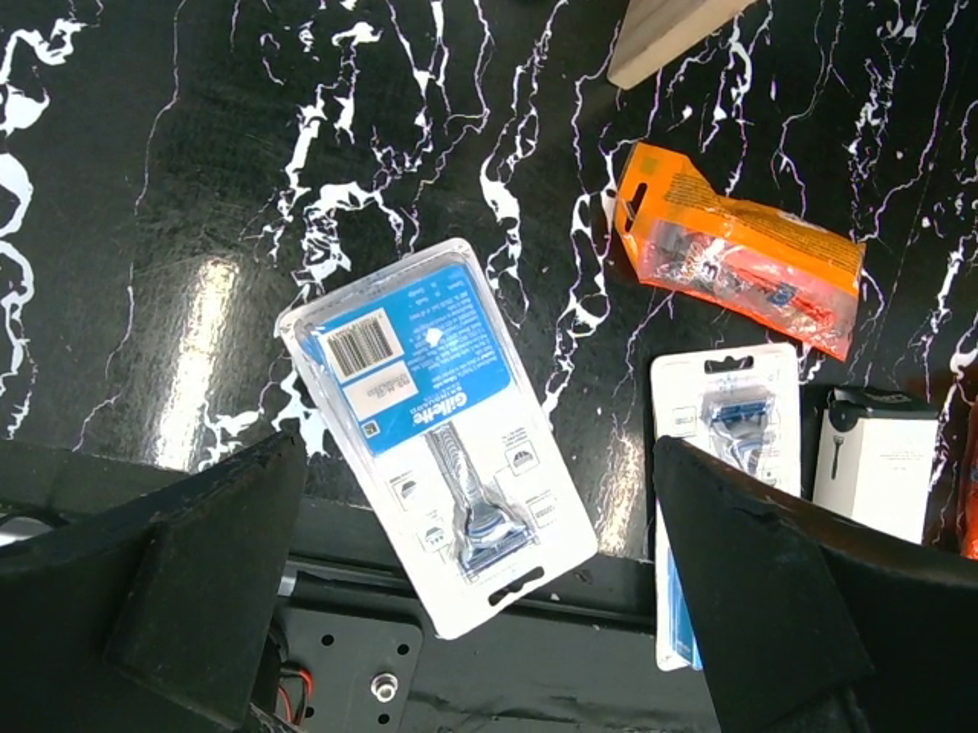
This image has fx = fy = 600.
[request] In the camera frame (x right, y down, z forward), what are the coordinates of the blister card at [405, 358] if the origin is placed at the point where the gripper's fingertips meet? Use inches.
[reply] -1.6, -1.0, 5.5
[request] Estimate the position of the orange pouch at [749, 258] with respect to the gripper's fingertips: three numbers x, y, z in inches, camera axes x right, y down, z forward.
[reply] 5.6, -3.2, 6.9
